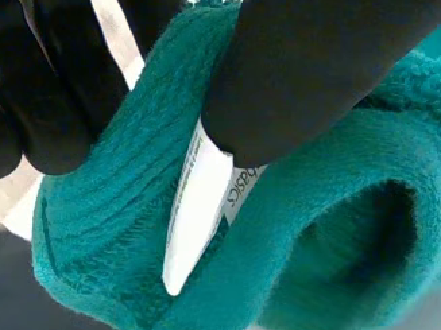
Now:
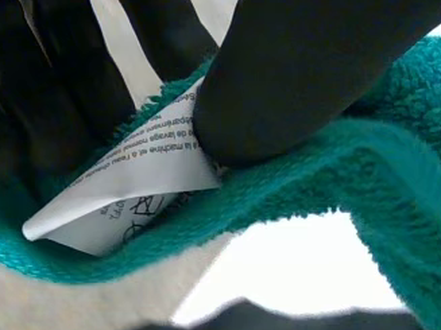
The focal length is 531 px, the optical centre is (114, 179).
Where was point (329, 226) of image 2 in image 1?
hidden
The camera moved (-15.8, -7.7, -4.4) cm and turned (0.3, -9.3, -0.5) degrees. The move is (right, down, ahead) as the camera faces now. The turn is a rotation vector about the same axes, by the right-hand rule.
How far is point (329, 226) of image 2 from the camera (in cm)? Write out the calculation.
Same point in image 1: hidden, so can't triangulate
Depth by eye ≈ 62.2 cm
